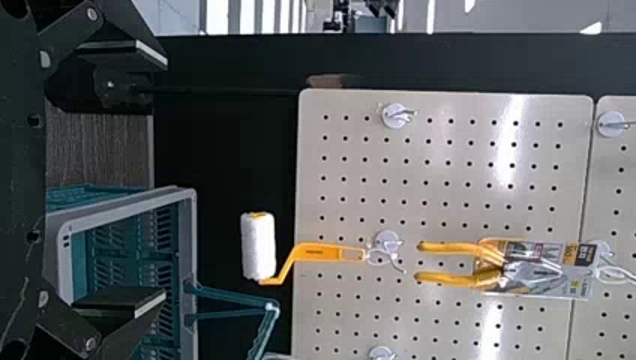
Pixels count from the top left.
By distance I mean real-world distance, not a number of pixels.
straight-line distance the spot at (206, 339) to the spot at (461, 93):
22.3 inches
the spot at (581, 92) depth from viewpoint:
18.3 inches
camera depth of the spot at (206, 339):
21.9 inches
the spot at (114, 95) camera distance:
18.0 inches
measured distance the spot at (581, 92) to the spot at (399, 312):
16.3 inches
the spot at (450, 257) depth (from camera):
18.2 inches
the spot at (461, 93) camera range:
17.5 inches
